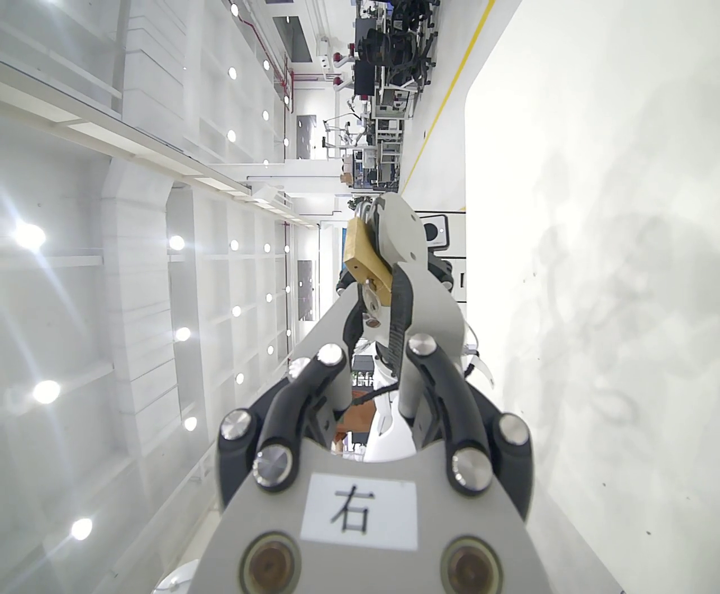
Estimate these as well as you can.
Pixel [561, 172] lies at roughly 27.7 cm from the camera.
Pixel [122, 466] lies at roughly 314.0 cm from the camera.
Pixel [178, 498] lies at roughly 401.1 cm from the camera.
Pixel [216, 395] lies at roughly 502.6 cm from the camera.
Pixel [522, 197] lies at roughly 35.3 cm from the camera.
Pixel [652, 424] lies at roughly 18.2 cm from the camera.
